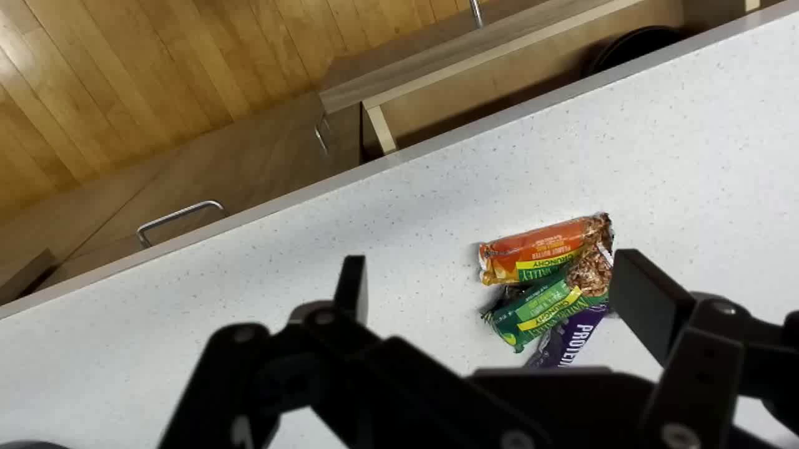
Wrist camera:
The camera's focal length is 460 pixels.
0.7 inches wide hole, the orange wrapper at <525, 256> pass or not
A: No
B: Yes
Answer:
A: No
Out of the metal handle at <209, 203> and the orange wrapper at <525, 256>, which one is the farther away?
A: the orange wrapper
B: the metal handle
Answer:
B: the metal handle
From end to end, how long is the orange wrapper at <525, 256>?
A: 1.3 inches
B: 4.7 inches
C: 0.7 inches
D: 2.4 inches
Answer:
B: 4.7 inches
At what distance from the camera does the purple wrapper at <562, 343> appear?
A: 17.8 inches
B: 28.5 inches
C: 45.7 inches
D: 11.1 inches
Answer:
A: 17.8 inches
